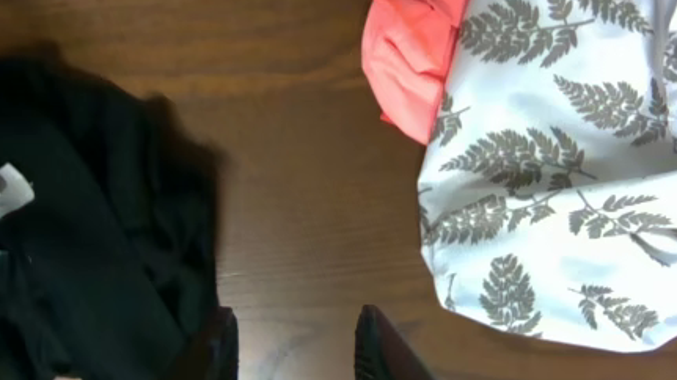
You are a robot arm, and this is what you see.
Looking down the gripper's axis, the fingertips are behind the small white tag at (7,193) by 21.9 centimeters.
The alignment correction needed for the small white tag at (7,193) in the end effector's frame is 19.1 centimeters left and 8.8 centimeters down.
